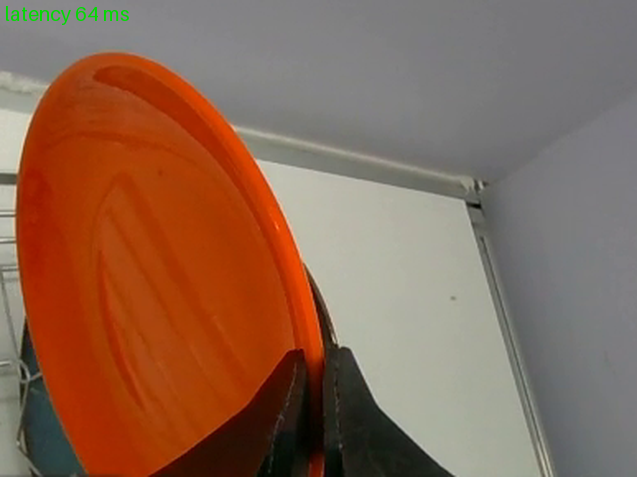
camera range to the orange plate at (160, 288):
20.4cm.
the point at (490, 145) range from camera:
75.2cm.
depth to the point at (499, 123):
71.6cm.
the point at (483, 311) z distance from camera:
71.8cm.
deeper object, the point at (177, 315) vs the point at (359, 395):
The point at (177, 315).
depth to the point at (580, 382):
70.2cm.
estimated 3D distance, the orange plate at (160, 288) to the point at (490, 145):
61.4cm.
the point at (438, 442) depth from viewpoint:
59.5cm.
